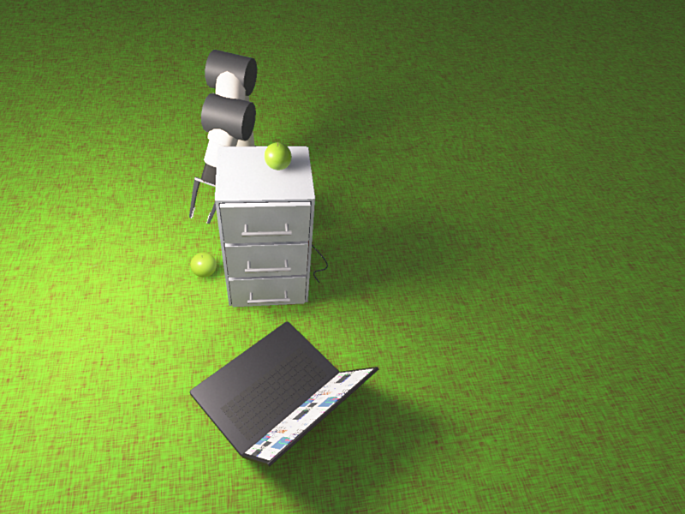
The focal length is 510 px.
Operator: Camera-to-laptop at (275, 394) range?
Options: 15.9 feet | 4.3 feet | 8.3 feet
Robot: 4.3 feet
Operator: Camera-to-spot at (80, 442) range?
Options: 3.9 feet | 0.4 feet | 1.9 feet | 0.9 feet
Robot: 3.9 feet
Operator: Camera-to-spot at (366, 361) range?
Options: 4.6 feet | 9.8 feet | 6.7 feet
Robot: 4.6 feet
